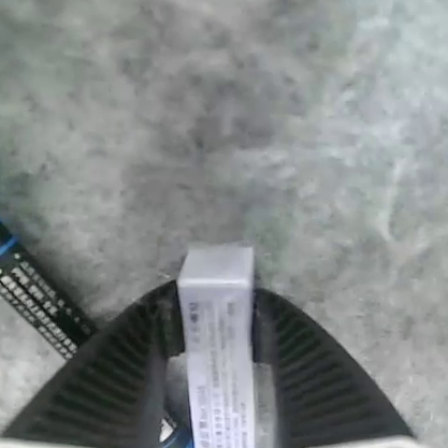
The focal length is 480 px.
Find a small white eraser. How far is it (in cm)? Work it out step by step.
Location: (217, 393)
Edges: (186, 361), (252, 360)
Size in the image = sqrt((252 - 186)^2 + (361 - 360)^2) = 66 px
Real size ≈ 1.7 cm
Depth = focal length * real size / size in the image = 480 * 1.7 / 66 = 12.4 cm
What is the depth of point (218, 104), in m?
0.107
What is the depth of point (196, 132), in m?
0.110
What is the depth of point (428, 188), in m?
0.115
